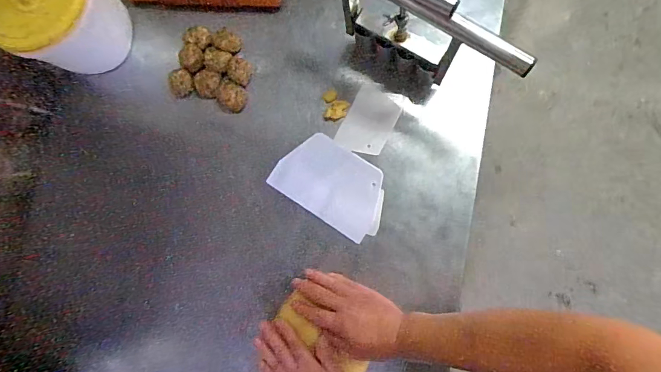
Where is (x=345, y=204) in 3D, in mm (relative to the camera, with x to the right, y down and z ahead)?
(25, 31, 652)

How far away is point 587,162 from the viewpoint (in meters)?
1.433

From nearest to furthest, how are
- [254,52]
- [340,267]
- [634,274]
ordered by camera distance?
[340,267] → [254,52] → [634,274]

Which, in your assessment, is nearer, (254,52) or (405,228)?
(405,228)

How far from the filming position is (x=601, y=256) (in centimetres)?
139.4

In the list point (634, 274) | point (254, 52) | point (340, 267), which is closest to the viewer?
point (340, 267)

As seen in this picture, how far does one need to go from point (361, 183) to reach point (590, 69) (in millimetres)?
1268

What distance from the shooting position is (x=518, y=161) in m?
1.447

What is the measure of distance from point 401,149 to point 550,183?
1.057 meters

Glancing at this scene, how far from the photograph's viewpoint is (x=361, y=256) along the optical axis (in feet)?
2.072

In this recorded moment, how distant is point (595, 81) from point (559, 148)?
0.275 m

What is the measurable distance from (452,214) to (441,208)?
22 millimetres

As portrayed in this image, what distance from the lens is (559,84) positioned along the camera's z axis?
1.438m

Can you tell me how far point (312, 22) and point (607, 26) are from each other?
1.378 m

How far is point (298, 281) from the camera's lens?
0.594m

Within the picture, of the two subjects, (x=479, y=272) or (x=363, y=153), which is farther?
(x=479, y=272)

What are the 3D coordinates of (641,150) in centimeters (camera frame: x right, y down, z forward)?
(114.1, -12.9, 142.0)

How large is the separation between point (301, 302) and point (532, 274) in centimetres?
115.2

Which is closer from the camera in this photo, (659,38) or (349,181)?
(349,181)

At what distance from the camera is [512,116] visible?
1451mm

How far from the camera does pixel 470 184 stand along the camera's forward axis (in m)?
0.637

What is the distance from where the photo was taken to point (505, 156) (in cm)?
144.7

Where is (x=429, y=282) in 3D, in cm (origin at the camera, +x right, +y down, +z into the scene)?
(16.0, 15.7, 62.8)
